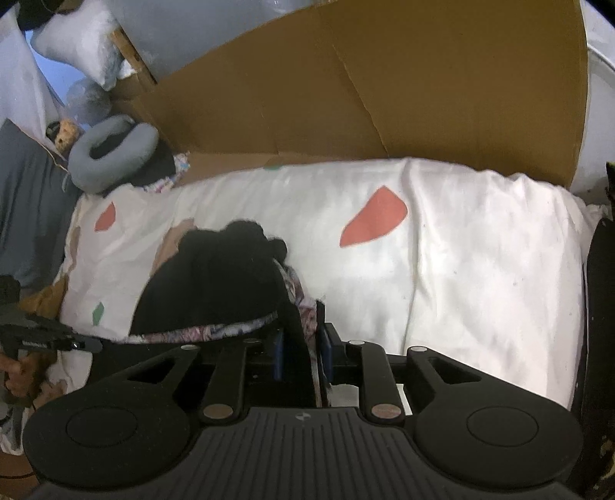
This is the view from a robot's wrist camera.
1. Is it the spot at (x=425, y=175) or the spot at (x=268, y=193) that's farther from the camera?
The spot at (x=268, y=193)
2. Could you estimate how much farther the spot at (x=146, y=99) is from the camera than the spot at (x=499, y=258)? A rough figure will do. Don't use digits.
Thirty-seven centimetres
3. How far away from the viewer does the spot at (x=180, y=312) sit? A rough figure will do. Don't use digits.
Twenty-six centimetres
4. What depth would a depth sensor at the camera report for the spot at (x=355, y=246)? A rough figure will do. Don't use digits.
Twenty-seven centimetres
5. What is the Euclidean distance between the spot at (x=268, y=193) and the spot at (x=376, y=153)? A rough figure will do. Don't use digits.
Sixteen centimetres
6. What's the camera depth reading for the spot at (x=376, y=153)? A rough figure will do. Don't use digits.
Thirty-five centimetres
